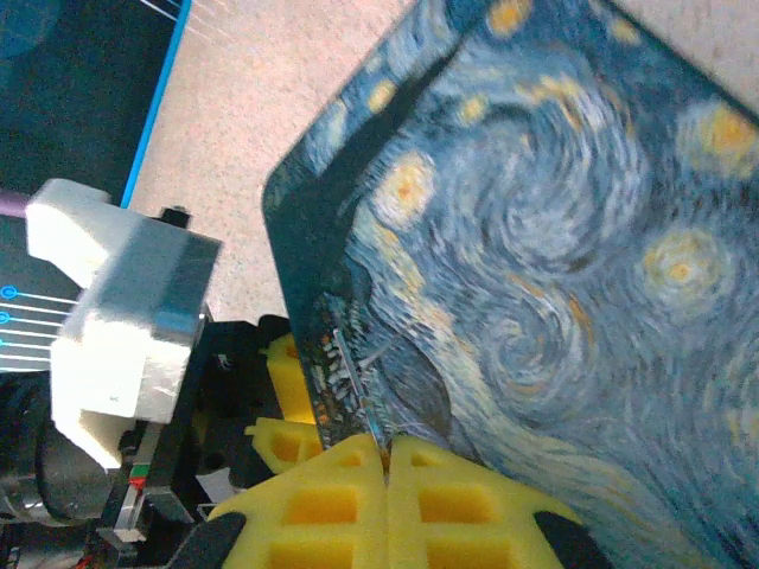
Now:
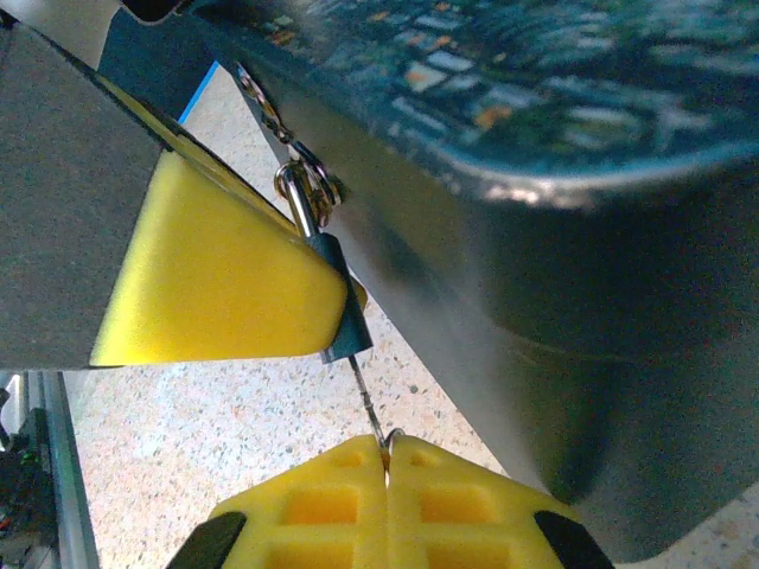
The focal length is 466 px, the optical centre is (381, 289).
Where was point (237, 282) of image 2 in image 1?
out of view
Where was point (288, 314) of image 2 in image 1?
out of view
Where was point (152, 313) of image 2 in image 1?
out of view
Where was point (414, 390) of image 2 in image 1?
hidden
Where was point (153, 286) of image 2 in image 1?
out of view
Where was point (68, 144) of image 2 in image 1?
out of view
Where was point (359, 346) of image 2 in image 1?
moved
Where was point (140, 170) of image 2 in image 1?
out of view
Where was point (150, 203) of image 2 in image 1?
out of view
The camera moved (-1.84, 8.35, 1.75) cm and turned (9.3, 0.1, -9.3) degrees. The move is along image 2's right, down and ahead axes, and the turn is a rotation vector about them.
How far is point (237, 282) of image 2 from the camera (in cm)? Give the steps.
Match in image 1: out of view, so can't triangulate
Estimated depth ≈ 6.8 cm
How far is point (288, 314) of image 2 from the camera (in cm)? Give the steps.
Match in image 1: out of view, so can't triangulate
Estimated depth ≈ 7.3 cm
